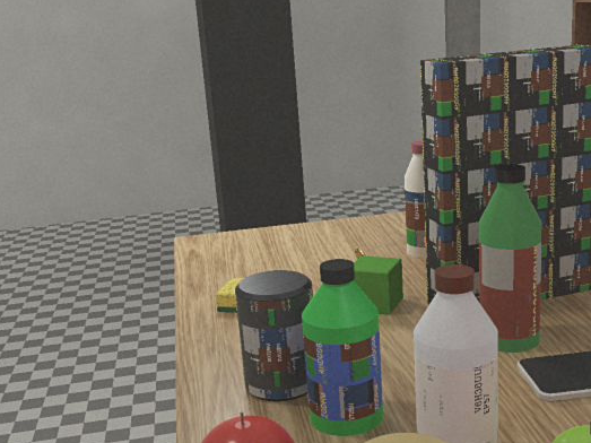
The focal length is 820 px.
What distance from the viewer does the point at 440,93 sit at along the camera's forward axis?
0.87 metres

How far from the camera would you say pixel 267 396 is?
78.5cm

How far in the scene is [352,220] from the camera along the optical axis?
1.35 metres

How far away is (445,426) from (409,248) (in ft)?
1.80

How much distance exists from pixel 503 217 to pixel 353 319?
0.22m

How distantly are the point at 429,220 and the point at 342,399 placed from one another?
305mm

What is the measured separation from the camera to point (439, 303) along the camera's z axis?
622 millimetres

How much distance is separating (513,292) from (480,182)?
142 millimetres

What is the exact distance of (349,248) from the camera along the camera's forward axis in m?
1.22

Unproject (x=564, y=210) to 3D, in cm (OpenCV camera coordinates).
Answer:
(31.4, -1.3, 94.9)

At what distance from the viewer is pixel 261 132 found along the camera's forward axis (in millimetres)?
2677

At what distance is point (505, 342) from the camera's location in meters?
0.84

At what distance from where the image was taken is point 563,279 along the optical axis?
0.97 metres

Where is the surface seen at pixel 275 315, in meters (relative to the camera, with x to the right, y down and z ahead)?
(-0.019, 0.087, 0.759)

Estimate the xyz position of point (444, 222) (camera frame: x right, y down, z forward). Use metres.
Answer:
(0.166, 0.001, 0.909)

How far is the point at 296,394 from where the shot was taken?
2.578 feet
